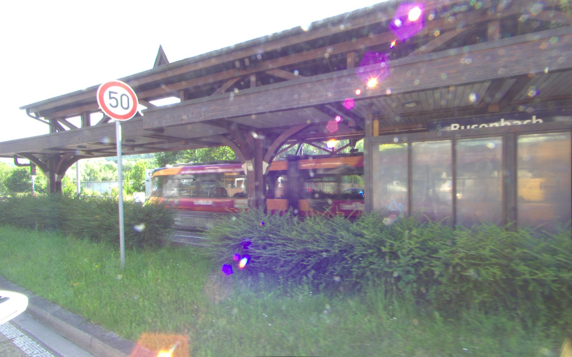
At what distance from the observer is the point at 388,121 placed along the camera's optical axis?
20.9 ft

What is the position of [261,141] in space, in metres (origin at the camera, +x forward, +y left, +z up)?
(7.31, 0.63, 1.02)

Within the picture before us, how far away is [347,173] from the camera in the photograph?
47.0 ft

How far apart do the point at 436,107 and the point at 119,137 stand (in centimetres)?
722

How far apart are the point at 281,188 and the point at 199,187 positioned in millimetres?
6221

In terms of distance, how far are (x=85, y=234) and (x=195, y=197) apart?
12727 mm

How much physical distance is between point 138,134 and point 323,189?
1199 cm

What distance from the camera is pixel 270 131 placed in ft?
24.8

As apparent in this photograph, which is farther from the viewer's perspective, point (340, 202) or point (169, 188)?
point (169, 188)

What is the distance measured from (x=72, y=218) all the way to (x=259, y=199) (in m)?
4.41

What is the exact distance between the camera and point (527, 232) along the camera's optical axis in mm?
3105

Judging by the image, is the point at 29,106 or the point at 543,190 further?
the point at 29,106

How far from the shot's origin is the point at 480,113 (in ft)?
17.6

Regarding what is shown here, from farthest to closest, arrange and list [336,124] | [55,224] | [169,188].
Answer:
[169,188] → [55,224] → [336,124]

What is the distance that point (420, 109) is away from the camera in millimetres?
5314

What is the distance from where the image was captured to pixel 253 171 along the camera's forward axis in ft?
23.9

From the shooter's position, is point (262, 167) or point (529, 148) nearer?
point (529, 148)

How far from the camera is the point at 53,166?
12.0 meters

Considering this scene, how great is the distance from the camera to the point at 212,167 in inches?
743

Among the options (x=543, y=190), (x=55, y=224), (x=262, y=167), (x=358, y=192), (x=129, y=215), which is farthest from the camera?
(x=358, y=192)

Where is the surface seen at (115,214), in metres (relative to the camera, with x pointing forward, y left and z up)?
(6.45, 3.77, -0.65)

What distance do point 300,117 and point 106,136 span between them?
17.4 ft

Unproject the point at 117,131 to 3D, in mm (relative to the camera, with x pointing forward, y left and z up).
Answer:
(7448, 4304, 1298)
